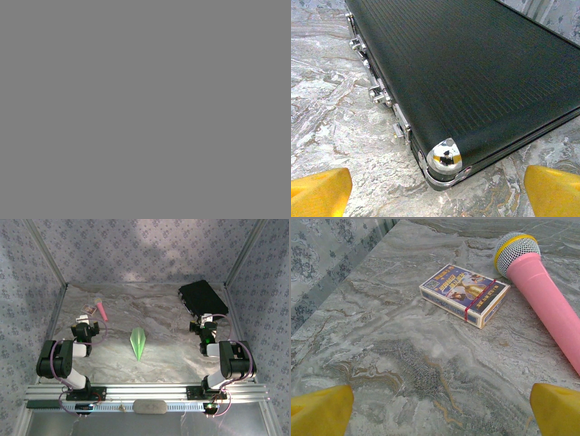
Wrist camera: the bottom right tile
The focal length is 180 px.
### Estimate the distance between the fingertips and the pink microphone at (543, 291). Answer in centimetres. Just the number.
14.5

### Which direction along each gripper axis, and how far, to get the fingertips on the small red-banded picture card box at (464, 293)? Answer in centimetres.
right: 2.8 / up: 2.0 / forward: 12.7

